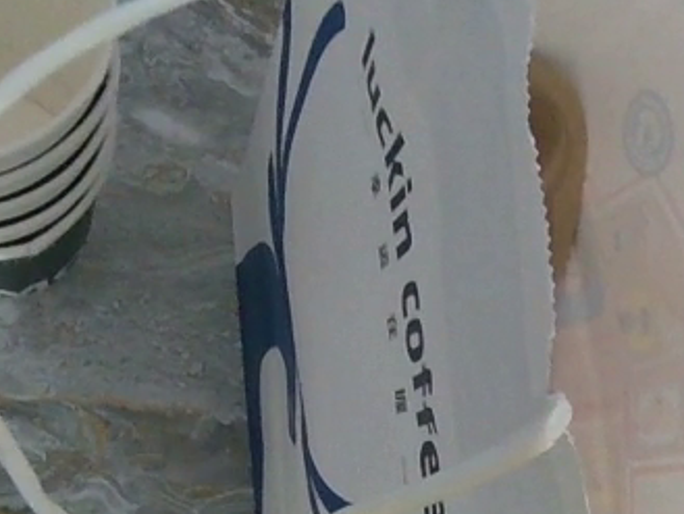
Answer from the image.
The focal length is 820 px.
the spot at pixel (595, 304) distance from viewpoint: 0.294 metres
range to the spot at pixel (391, 265): 0.172 metres
farther from camera (the spot at pixel (90, 329) vs the spot at pixel (431, 456)): the spot at pixel (90, 329)
the spot at pixel (262, 365) or the spot at pixel (238, 263) in front: the spot at pixel (262, 365)
